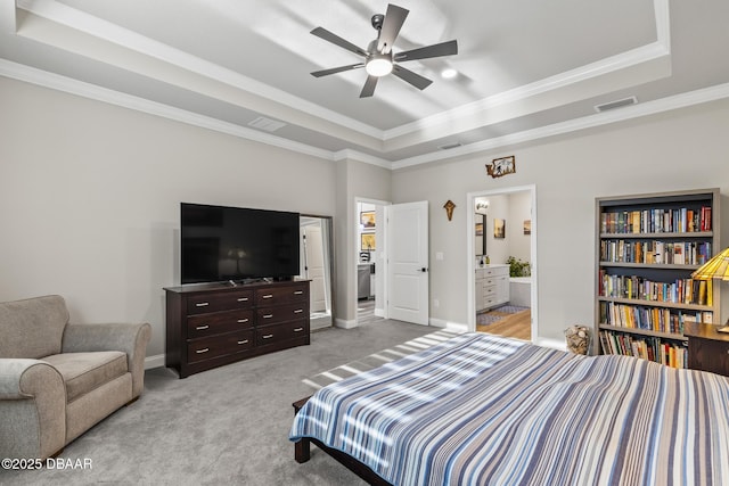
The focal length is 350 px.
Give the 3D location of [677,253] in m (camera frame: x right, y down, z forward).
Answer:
(3.02, 0.10, 3.36)

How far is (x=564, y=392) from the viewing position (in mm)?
1684

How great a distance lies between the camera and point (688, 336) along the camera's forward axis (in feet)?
8.55

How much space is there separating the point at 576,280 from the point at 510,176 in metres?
1.58

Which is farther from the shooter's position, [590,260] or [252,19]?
[590,260]

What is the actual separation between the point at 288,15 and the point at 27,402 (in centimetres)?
303

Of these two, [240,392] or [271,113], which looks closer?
[240,392]

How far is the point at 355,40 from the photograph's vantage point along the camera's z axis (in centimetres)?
300

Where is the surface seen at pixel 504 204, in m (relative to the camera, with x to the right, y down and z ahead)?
(3.33, -0.93, 8.30)

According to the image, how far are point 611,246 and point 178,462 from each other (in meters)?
4.31

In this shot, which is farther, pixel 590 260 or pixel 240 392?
pixel 590 260

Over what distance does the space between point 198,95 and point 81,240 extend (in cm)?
176

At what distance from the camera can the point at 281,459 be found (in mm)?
2098

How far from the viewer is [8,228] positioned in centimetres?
288

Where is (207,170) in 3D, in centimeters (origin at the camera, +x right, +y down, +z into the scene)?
(-186, -86, 412)

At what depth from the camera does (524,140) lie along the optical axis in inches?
176

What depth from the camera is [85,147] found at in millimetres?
3270

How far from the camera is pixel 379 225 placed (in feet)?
21.3

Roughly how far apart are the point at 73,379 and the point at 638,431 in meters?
3.08

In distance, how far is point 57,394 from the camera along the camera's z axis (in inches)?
81.4

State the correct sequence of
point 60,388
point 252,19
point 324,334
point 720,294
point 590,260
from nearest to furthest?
point 60,388, point 252,19, point 720,294, point 590,260, point 324,334

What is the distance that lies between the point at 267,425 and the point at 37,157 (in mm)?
3016

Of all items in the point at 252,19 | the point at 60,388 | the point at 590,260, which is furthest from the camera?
the point at 590,260
